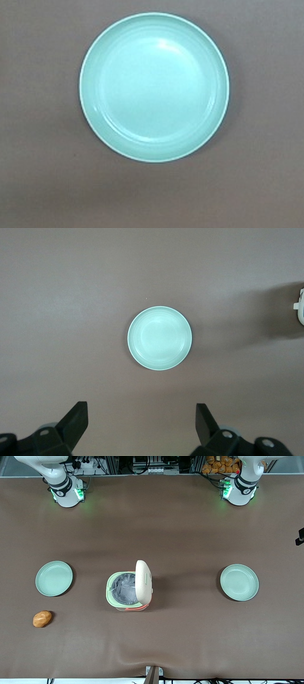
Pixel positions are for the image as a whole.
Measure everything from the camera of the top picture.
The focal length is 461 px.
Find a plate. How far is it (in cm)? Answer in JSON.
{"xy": [153, 86], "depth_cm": 61.6}
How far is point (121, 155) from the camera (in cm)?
64.9
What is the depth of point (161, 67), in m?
0.611
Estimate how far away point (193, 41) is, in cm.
59.8
